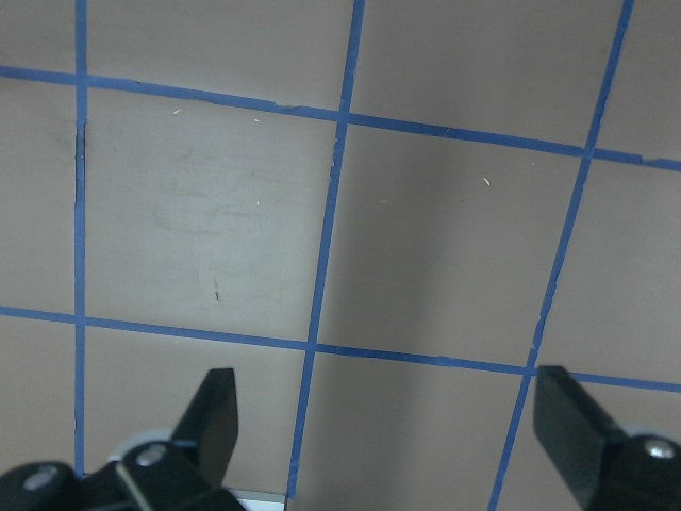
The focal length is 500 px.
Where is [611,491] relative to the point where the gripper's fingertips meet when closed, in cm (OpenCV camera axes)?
(3.1, 0.0, -8.0)

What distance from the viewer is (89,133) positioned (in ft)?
1.52

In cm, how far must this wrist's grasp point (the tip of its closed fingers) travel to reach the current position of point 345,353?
38.2

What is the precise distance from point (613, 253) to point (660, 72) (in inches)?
6.99

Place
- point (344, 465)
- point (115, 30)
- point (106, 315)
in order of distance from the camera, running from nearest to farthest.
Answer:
point (115, 30) < point (106, 315) < point (344, 465)

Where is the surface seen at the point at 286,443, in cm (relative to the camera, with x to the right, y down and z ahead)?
(-7.1, 21.4, 56.2)

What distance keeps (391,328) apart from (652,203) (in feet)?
0.96

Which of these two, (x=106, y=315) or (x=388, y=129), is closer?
(x=388, y=129)

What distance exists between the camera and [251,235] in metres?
0.50

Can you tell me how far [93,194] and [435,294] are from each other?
0.35 m

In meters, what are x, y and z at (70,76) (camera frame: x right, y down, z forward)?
(-0.253, -0.162, 0.450)

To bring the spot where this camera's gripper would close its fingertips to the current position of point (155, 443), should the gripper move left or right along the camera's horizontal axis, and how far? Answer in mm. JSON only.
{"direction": "left", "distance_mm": 52}

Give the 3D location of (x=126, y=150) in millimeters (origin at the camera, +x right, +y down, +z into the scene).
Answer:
(-211, -98, 470)

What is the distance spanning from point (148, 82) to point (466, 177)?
31.1cm

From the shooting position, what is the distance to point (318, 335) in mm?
528

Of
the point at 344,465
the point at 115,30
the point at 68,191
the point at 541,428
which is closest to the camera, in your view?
the point at 541,428

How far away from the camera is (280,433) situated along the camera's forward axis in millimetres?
559

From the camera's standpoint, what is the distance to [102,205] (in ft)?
1.59

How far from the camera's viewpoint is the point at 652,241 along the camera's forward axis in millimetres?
511

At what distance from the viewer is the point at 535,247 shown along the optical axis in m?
0.51

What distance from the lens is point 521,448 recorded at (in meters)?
0.57

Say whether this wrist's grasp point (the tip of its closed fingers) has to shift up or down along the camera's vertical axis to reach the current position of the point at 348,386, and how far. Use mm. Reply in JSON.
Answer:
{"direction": "down", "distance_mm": 107}

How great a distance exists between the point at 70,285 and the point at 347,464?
357 millimetres

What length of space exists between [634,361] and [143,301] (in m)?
0.53

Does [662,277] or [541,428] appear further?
[662,277]

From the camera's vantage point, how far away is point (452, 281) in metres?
0.52

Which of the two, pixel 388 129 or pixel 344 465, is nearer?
pixel 388 129
